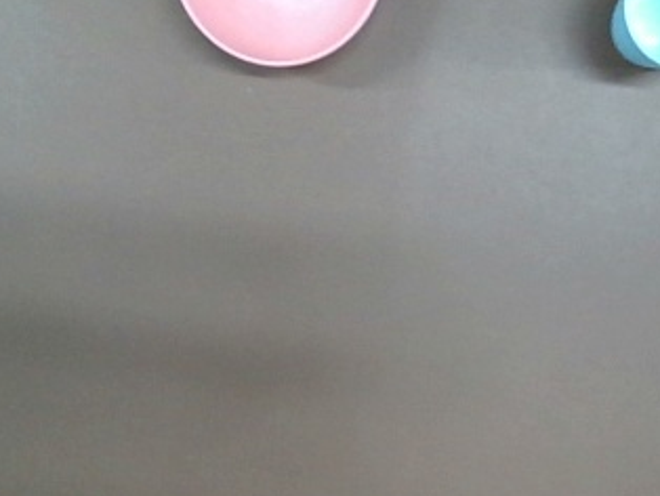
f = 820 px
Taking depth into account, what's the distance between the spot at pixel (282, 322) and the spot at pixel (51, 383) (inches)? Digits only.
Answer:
7.2
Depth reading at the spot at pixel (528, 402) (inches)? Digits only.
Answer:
23.1
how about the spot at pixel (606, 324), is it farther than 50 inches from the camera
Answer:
No
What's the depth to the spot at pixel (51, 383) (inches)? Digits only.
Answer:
24.8
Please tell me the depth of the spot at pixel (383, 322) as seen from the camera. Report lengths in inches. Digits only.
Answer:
23.4
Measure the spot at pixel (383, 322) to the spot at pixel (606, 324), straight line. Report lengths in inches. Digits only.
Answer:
6.4
